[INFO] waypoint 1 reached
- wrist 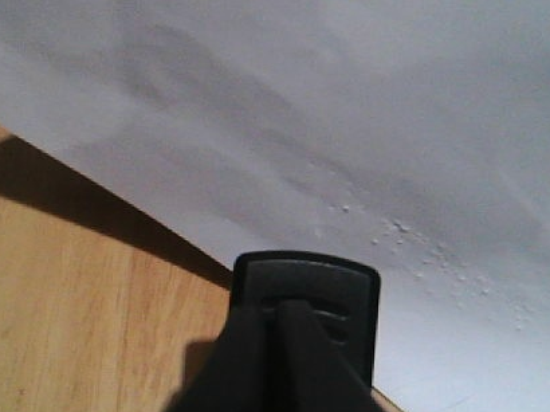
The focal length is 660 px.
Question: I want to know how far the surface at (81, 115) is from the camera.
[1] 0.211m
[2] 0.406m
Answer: [1]

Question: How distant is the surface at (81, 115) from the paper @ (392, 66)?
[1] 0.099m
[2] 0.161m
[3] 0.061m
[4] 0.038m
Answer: [1]

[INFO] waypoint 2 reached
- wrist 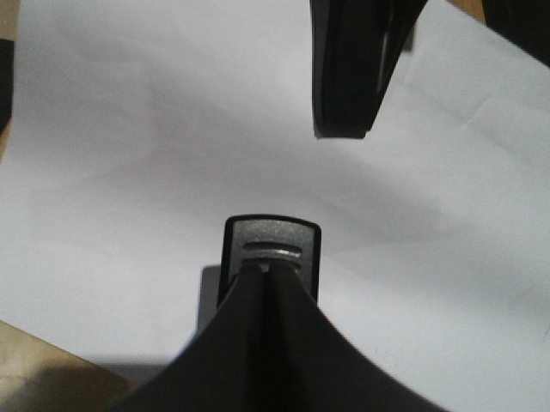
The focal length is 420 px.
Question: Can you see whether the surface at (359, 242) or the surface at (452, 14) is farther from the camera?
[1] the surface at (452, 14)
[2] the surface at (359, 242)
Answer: [1]

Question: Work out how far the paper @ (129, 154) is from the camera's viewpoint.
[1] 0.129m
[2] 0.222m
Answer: [2]

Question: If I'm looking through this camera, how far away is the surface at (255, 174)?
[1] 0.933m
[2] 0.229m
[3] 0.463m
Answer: [2]

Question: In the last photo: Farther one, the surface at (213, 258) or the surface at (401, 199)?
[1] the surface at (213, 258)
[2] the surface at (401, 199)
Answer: [2]

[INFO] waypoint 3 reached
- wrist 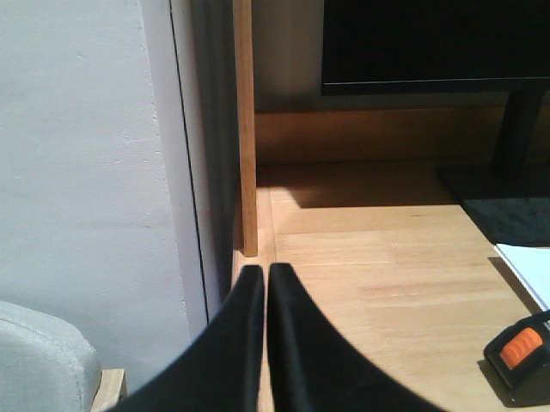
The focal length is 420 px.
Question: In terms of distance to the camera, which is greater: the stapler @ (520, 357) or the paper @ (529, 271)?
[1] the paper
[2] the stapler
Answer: [1]

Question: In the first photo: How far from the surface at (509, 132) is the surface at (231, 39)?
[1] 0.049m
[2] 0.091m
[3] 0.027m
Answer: [2]

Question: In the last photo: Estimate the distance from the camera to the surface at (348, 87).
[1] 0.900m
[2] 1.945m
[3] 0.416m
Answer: [3]

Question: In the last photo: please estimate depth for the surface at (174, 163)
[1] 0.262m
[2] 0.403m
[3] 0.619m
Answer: [2]

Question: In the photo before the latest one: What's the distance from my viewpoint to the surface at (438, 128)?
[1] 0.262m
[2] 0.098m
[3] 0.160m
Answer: [1]

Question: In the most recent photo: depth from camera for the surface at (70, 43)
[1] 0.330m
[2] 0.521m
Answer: [1]

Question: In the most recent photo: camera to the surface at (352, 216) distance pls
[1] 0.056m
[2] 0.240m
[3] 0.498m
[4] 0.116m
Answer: [3]

